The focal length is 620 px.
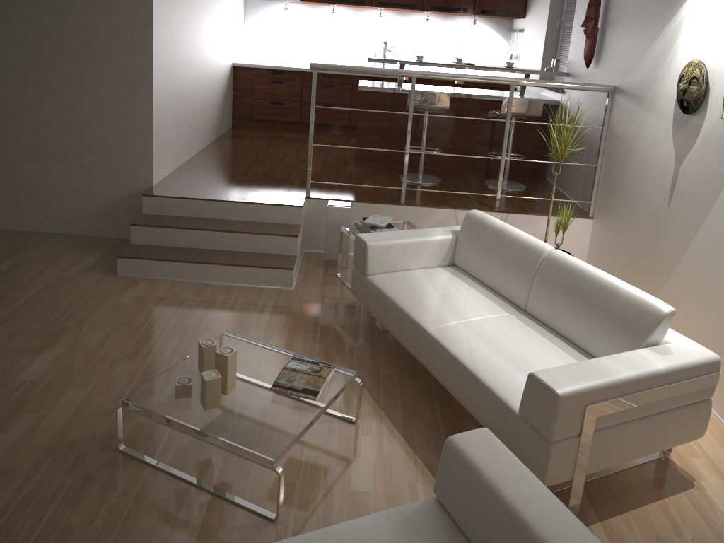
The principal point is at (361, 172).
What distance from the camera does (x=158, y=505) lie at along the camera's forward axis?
2.31 meters

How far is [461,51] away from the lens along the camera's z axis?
8172mm

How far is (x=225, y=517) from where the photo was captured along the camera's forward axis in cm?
227

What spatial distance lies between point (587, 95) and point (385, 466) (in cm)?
373

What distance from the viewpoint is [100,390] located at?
2.97 meters

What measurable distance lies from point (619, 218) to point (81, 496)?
3.71 meters

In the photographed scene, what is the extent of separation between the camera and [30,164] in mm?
4843

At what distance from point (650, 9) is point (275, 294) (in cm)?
320

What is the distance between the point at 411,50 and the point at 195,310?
5.25 meters

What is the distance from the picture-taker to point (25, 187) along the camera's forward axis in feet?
16.0

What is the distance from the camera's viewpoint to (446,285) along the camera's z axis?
3.50 meters

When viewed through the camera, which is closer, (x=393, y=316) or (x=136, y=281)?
(x=393, y=316)

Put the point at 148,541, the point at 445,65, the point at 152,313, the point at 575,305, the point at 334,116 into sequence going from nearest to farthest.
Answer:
the point at 148,541, the point at 575,305, the point at 152,313, the point at 445,65, the point at 334,116

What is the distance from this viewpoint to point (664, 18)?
13.2 ft

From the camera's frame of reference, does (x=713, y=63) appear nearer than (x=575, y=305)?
No

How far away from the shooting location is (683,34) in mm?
3755

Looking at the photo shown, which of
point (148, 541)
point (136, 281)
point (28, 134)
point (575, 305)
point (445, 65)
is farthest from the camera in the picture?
point (445, 65)

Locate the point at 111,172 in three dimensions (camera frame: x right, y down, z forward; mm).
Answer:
(-1967, 3, 4859)

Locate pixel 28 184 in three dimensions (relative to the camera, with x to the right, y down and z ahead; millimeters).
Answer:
(-2627, 98, 4880)

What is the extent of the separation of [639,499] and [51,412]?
256 centimetres

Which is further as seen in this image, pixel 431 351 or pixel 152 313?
pixel 152 313

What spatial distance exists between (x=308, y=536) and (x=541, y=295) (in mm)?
1817

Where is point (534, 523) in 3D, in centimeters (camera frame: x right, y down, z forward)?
(44, 90, 159)
